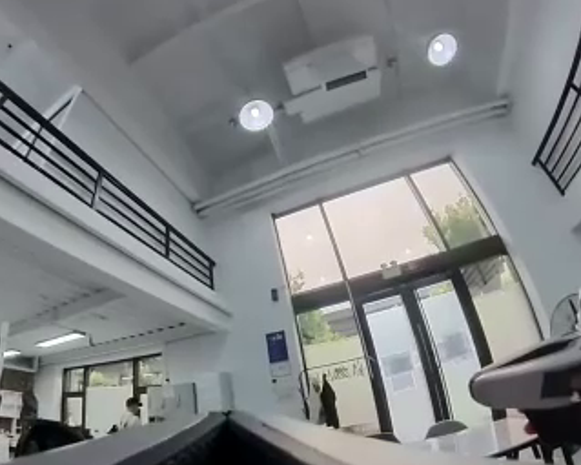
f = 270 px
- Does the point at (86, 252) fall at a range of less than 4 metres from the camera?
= Yes.
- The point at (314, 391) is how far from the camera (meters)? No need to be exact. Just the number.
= 3.6
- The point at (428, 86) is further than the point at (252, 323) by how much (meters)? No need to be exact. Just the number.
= 1.2
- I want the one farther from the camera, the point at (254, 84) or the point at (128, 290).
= point at (254, 84)
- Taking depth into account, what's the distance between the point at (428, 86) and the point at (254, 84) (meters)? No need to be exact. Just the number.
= 3.6
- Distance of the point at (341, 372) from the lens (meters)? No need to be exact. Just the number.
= 3.8
